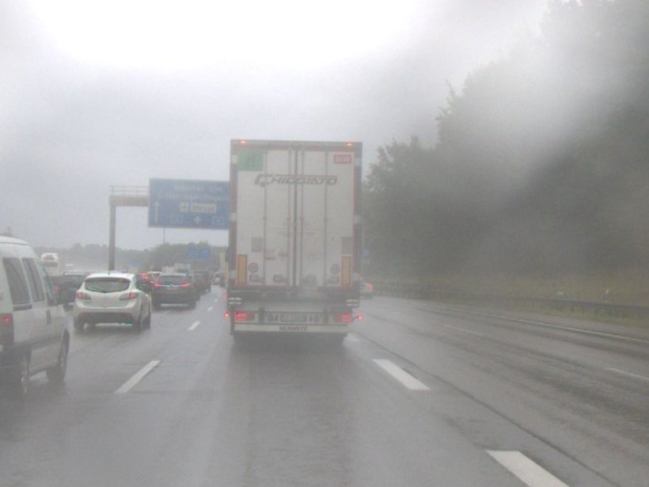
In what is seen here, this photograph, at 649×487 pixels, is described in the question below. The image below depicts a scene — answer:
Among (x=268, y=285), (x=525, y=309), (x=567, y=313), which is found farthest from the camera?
(x=525, y=309)

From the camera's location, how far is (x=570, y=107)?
79.9 meters

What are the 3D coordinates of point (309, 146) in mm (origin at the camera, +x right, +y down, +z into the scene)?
(-293, -1795, 25056)

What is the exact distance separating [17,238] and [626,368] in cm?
1123

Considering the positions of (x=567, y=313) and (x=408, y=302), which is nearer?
(x=408, y=302)

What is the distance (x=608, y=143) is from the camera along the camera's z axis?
66.5m

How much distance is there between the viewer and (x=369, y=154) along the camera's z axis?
25086 millimetres

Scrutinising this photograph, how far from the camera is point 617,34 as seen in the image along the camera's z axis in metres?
77.3

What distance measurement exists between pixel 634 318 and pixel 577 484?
41259 mm

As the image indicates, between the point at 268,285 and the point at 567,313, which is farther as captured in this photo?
the point at 567,313

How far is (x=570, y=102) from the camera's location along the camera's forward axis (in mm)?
78656

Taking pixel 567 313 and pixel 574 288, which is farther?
pixel 574 288

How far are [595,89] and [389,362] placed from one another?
58981mm

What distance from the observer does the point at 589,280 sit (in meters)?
69.1

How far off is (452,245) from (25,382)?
1205 cm

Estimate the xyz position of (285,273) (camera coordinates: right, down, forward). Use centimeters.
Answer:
(-77, 57, 2500)

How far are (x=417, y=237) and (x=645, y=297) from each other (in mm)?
29401

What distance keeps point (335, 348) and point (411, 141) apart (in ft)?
13.5

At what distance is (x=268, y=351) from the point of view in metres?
24.9

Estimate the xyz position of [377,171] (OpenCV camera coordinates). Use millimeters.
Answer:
(1031, -1334, 25063)

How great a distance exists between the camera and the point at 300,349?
25.0 metres

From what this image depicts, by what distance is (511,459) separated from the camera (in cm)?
1050

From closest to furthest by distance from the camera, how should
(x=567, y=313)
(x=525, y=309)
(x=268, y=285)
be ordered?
1. (x=268, y=285)
2. (x=567, y=313)
3. (x=525, y=309)
